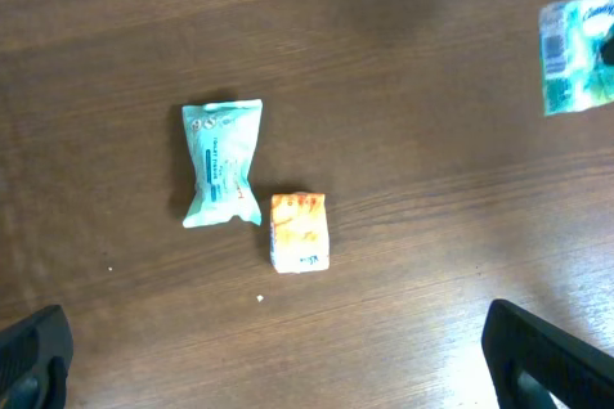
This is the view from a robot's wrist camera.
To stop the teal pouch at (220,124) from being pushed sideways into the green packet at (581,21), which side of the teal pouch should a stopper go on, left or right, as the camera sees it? right
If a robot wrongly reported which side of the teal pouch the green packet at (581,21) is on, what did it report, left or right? left
